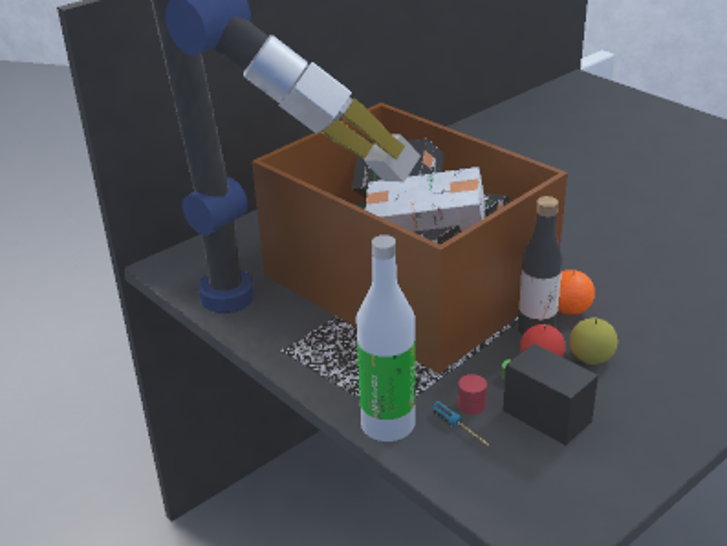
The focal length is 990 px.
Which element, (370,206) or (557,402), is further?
(370,206)

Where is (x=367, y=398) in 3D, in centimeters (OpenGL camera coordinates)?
(0.5, -17.0, -133.4)

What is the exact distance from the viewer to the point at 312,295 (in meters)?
1.638

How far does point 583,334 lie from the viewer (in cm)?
145.9

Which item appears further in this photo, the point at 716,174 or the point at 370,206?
the point at 716,174

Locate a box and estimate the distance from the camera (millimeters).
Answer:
(550,393), 1321 millimeters

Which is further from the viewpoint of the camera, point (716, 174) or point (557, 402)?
point (716, 174)

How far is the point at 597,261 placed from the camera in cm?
172.7

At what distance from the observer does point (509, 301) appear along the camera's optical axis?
1555 mm

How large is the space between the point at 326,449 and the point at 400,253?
0.965m

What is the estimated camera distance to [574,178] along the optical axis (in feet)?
6.496

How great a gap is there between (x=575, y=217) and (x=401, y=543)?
2.495 ft

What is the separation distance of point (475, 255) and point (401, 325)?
0.220 m

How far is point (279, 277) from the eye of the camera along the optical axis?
1.687 metres

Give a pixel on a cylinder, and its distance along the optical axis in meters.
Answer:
(471, 394), 1.384 meters

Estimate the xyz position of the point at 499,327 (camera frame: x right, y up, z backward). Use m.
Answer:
(0.215, -0.086, -1.561)

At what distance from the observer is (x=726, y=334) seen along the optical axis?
1.541m

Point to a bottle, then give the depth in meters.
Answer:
(385, 350), 1.274 meters

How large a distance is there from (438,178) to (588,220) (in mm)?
436

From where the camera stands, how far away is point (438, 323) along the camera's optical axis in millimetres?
1430
